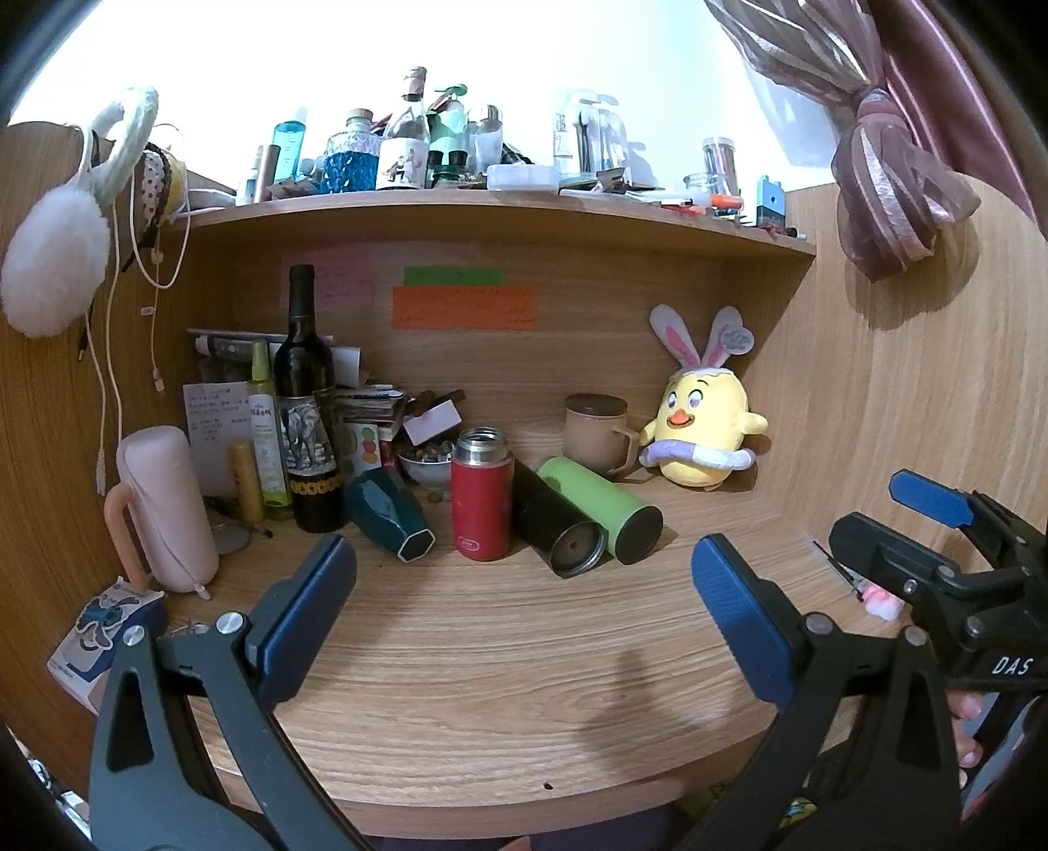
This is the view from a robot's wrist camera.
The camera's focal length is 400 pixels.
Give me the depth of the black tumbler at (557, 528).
363 mm.
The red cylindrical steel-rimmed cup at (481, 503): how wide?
59 mm.
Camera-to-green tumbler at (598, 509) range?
408 mm.
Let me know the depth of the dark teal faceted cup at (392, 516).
375 mm.
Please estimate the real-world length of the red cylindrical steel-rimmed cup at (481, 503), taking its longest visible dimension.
137 mm.
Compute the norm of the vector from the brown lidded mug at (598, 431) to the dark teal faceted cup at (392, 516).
302 mm.
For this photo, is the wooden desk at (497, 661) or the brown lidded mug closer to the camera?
The wooden desk.
